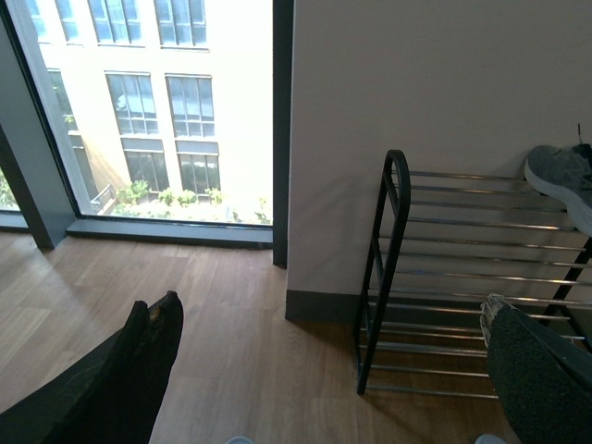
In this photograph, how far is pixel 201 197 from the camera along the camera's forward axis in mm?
1240

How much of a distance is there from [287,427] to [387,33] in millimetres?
757

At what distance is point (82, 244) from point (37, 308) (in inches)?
12.29

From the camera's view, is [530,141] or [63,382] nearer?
[63,382]

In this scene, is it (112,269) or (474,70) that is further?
(112,269)

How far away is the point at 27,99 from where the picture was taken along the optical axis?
108.9 centimetres

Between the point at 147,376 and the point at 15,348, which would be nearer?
the point at 147,376

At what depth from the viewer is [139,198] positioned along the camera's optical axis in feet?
4.161

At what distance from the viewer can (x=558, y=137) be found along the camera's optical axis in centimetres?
62.0

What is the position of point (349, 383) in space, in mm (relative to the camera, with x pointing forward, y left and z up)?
(842, -122, -361)

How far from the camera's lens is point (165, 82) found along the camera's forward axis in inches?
41.02

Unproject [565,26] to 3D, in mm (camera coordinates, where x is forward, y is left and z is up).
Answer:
(535, -394, 291)

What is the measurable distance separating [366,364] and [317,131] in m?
0.467

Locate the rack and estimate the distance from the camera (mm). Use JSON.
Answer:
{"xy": [393, 268], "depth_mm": 577}

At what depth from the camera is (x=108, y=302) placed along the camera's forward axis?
1.081 meters

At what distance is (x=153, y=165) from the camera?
118.8 centimetres

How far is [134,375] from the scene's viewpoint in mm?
74

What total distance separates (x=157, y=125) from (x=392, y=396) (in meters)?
0.978
